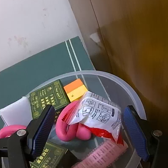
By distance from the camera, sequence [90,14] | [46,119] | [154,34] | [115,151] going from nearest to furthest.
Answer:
[154,34]
[46,119]
[115,151]
[90,14]

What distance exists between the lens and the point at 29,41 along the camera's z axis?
582 mm

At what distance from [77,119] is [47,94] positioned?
0.326 ft

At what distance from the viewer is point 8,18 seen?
490 millimetres

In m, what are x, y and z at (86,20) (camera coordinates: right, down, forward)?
(0.004, -0.162, 0.303)

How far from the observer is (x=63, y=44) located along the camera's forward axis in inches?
13.78

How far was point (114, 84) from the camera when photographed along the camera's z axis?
19.1 cm

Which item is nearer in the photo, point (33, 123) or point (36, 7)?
point (33, 123)

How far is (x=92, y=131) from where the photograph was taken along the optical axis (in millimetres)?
133

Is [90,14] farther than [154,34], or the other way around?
[90,14]

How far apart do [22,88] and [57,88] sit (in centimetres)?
14.9

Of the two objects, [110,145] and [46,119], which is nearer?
[46,119]

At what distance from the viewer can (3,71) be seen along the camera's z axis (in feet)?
1.266

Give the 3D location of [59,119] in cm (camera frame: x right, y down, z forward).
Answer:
(-3.1, 4.6, 16.0)

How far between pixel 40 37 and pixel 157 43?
603 mm

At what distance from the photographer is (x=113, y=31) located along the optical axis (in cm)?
15.4

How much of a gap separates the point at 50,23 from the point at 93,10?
0.427m

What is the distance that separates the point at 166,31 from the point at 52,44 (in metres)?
0.614

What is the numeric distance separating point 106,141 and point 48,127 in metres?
0.068

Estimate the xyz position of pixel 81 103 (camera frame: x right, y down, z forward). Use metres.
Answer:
(-0.002, 0.021, 0.142)

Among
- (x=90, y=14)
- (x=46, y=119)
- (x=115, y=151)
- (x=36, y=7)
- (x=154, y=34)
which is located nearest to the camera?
(x=154, y=34)

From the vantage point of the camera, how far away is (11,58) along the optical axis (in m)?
0.609

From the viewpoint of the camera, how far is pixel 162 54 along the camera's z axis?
0.251ft
